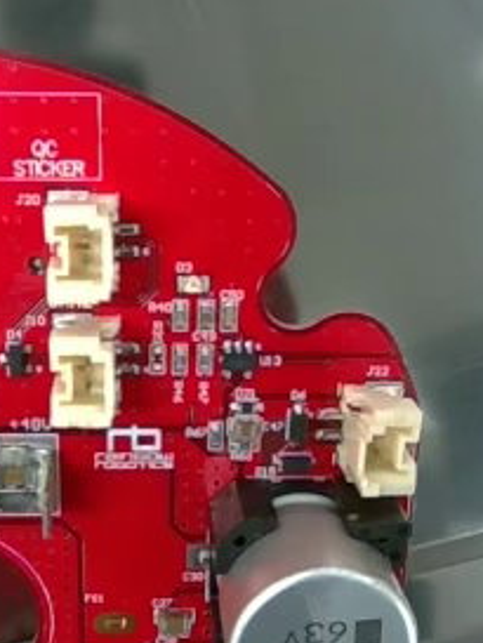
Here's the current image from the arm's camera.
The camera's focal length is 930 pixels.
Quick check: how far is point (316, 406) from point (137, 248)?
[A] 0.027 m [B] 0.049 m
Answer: [A] 0.027 m
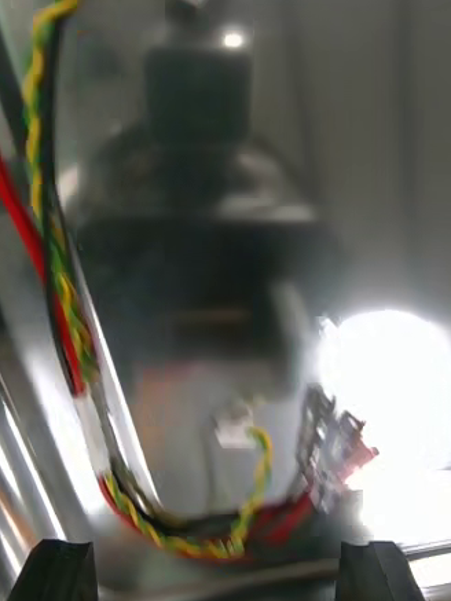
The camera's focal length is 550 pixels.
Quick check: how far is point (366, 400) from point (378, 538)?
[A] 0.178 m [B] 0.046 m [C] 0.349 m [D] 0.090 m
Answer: [B] 0.046 m
